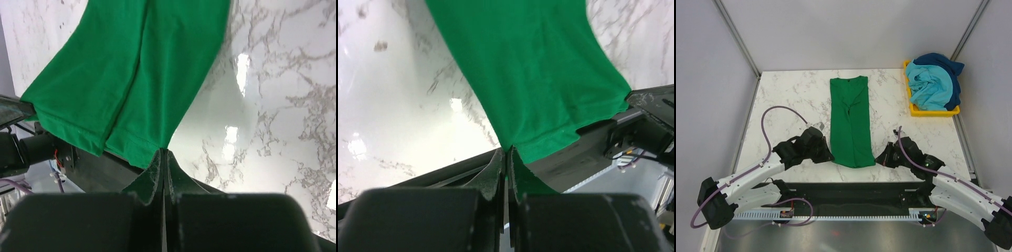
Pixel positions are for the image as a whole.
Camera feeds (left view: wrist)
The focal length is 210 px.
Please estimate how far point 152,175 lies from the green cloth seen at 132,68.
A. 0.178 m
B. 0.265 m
A. 0.178 m
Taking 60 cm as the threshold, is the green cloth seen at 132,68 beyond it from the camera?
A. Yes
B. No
B. No
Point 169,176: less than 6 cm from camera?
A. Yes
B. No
B. No
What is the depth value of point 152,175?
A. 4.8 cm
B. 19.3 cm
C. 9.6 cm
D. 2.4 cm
C. 9.6 cm
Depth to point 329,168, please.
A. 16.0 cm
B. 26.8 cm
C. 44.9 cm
A. 16.0 cm
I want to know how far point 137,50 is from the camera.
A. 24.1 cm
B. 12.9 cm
A. 24.1 cm
